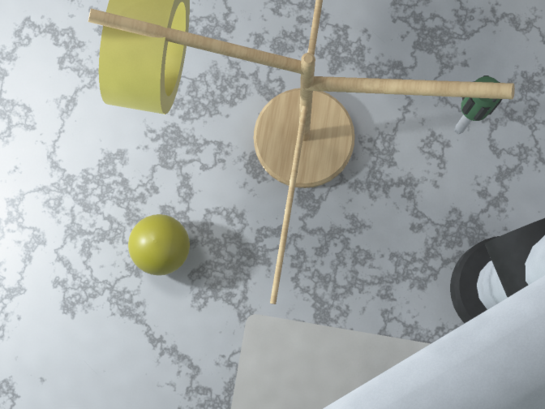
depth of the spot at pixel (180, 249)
About 942 millimetres
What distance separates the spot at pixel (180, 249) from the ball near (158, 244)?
About 23 millimetres
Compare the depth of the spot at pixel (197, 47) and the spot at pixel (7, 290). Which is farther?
The spot at pixel (7, 290)
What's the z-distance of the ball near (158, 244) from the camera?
About 931 millimetres
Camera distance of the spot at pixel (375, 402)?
About 432 millimetres
